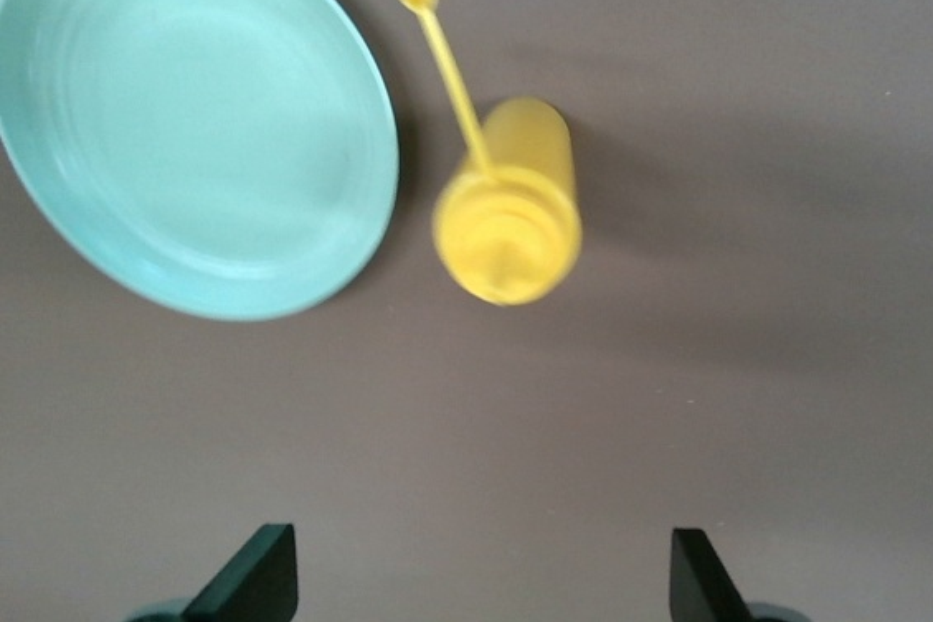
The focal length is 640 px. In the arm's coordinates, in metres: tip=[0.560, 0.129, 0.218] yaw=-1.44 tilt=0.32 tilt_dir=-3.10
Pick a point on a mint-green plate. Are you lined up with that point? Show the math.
Mint-green plate: pixel (198, 109)
Spot straight below the gripper: (520, 250)
Gap right in the picture ≈ -0.165 m
Gap up in the picture ≈ 0.079 m
Picture right, in the arm's axes = (cos(yaw), sin(yaw)) = (cos(-1.44), sin(-1.44)) = (0.130, -0.991)
Picture up, in the arm's axes = (-sin(yaw), cos(yaw)) = (0.991, 0.130)
Move = gap right · picture right + gap up · picture up = -0.165 · (0.130, -0.991) + 0.079 · (0.991, 0.130) = (0.057, 0.174) m
Target = tip + move = (0.560, 0.129) + (0.057, 0.174) = (0.617, 0.303) m
Distance to move = √(0.057² + 0.174²) = 0.183 m
Lined up (within 0.02 m)? 0.183 ≥ 0.02, so no
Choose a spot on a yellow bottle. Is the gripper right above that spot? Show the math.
Yellow bottle: pixel (509, 207)
Spot straight below the gripper: (520, 250)
Gap right in the picture ≈ 0.003 m
Gap up in the picture ≈ 0.068 m
Picture right, in the arm's axes = (cos(yaw), sin(yaw)) = (cos(-1.44), sin(-1.44)) = (0.130, -0.991)
Picture up, in the arm's axes = (-sin(yaw), cos(yaw)) = (0.991, 0.130)
Move = gap right · picture right + gap up · picture up = 0.003 · (0.130, -0.991) + 0.068 · (0.991, 0.130) = (0.068, 0.006) m
Target = tip + move = (0.560, 0.129) + (0.068, 0.006) = (0.628, 0.135) m
Distance to move = √(0.068² + 0.006²) = 0.068 m
Lined up (within 0.02 m)? 0.068 ≥ 0.02, so no
